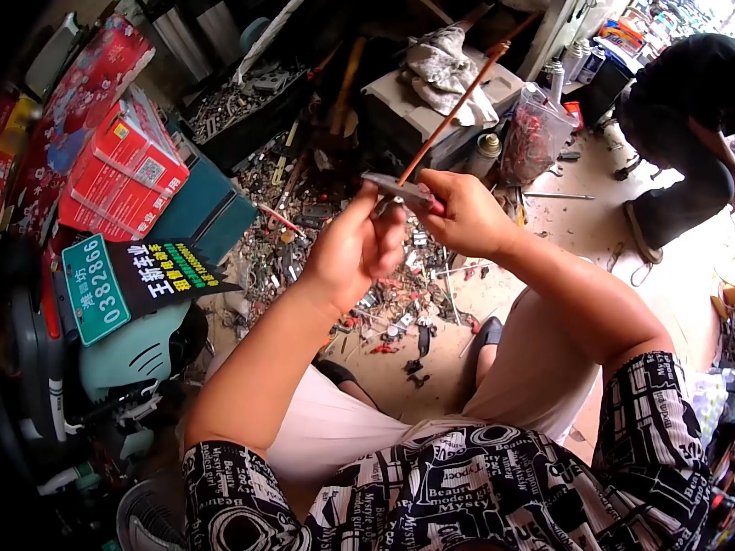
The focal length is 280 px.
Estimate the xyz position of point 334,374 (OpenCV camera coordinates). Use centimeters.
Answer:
(-8.3, 23.9, 65.4)

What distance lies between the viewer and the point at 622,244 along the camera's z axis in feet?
2.160

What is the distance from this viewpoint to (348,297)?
0.266 metres

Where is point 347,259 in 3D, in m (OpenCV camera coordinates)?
(-0.017, -0.014, 0.241)

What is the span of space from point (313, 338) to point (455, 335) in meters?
0.504

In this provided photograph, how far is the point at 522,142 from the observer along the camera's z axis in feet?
1.789

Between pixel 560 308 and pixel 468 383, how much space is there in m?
0.476

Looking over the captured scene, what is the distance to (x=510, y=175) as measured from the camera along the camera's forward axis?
66.3cm

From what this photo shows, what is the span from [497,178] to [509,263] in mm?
551

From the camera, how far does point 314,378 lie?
398mm

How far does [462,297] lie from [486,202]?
45.6 centimetres

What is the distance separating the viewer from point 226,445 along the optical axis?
0.700 ft

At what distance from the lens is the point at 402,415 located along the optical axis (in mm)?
658

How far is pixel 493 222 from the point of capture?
26.2cm

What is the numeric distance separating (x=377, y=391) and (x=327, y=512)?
19.81 inches

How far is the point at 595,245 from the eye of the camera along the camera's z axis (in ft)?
2.236

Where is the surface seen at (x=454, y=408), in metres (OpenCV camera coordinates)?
(0.218, 0.348, 0.654)

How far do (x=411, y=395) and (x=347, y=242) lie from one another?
551 mm
